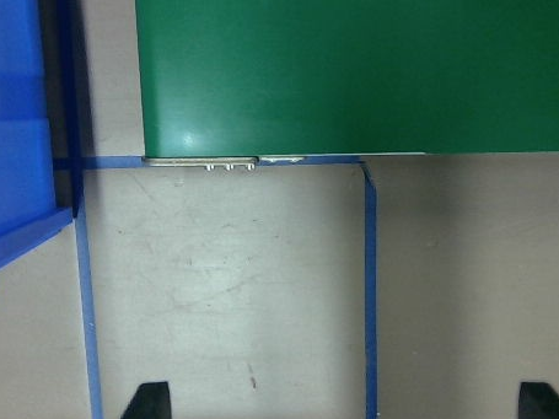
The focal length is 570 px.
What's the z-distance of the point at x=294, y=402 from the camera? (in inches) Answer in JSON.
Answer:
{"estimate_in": 19.9}
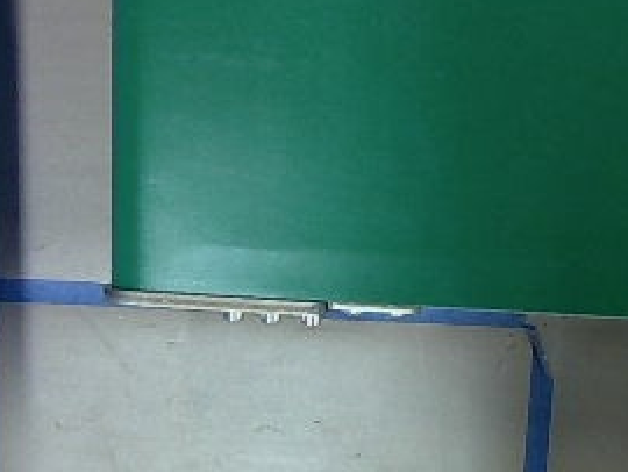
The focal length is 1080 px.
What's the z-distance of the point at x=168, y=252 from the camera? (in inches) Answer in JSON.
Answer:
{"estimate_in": 15.8}
